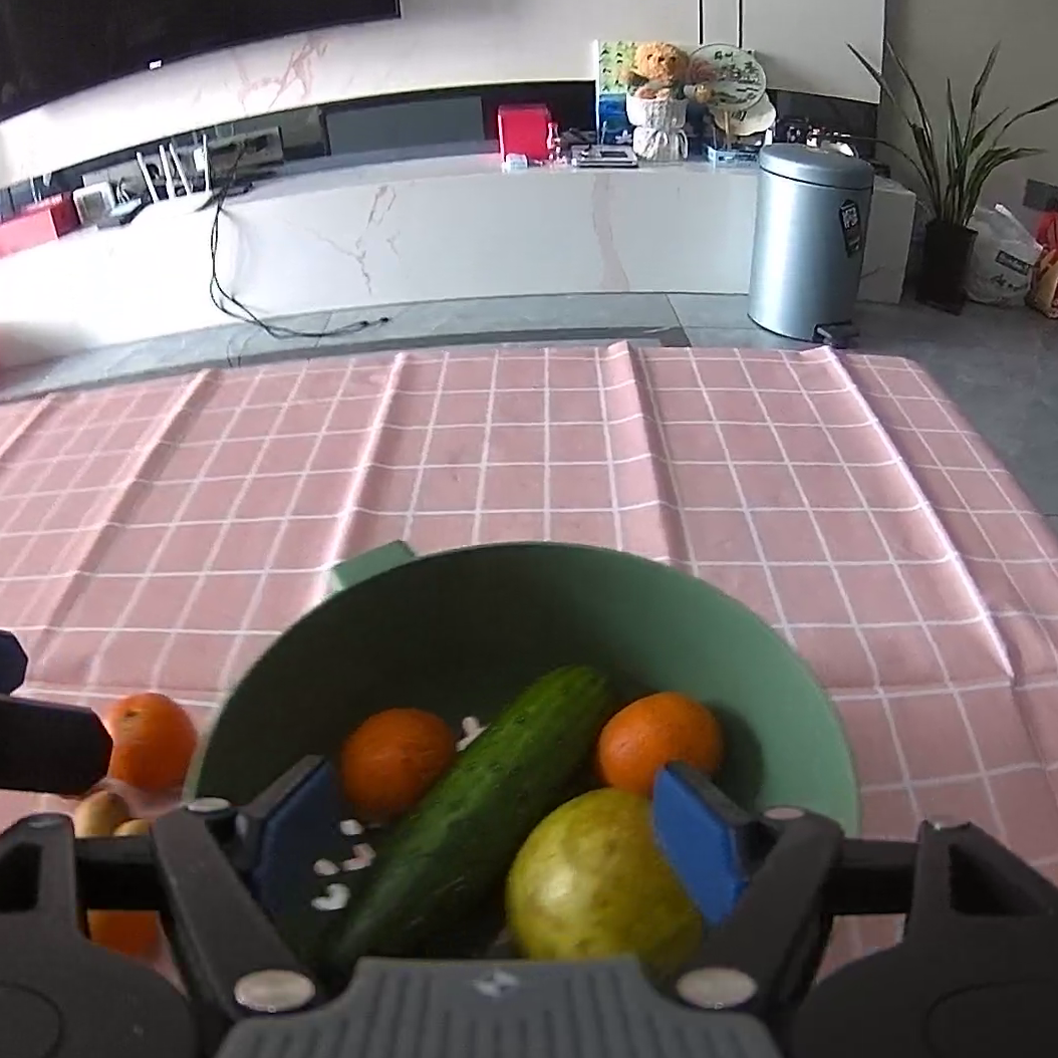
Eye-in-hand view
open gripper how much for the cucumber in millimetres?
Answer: about 35 mm
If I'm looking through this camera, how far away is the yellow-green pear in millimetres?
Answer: about 201 mm
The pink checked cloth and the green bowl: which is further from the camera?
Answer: the pink checked cloth
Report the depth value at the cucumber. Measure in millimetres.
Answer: about 237 mm
